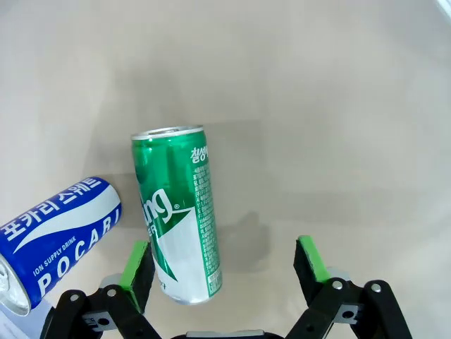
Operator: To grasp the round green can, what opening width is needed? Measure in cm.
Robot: I'd put it at 4.8 cm.
